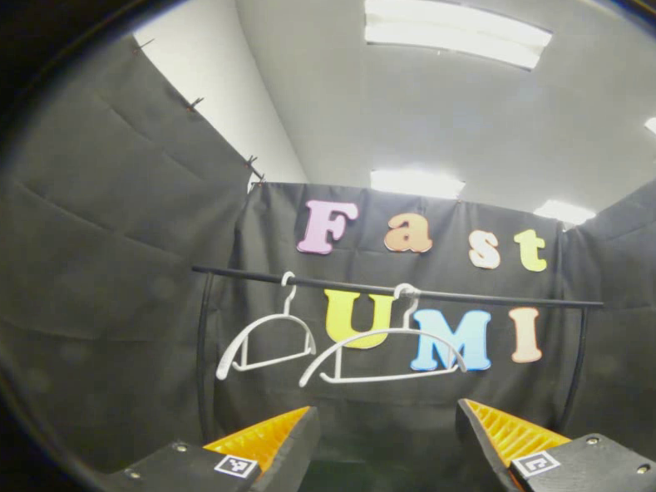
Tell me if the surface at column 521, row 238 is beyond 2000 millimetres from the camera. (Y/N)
N

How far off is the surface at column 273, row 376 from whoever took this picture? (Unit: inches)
40.1 inches

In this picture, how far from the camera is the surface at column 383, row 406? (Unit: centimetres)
89.6 centimetres

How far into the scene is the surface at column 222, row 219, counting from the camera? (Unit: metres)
1.336 metres

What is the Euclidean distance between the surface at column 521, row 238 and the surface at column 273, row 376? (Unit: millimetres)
1428 millimetres

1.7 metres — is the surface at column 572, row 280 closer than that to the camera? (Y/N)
Y

